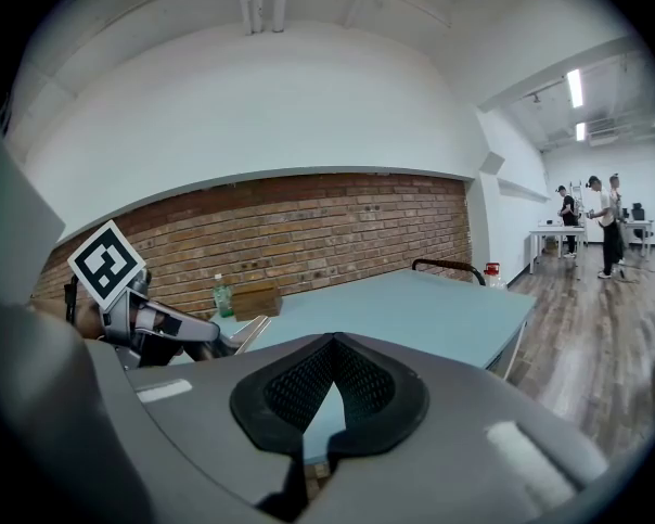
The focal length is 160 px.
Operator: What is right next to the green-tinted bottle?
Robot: A brown wooden box is right next to the bottle.
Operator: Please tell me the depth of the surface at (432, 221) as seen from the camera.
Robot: 112.1 cm
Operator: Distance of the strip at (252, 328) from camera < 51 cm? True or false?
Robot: True
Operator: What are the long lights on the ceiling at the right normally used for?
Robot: Lighting up the room.
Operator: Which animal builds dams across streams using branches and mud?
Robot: Beavers build dams out of branches and mud.
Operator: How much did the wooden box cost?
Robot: I can't tell the price of the wooden box from a photo.
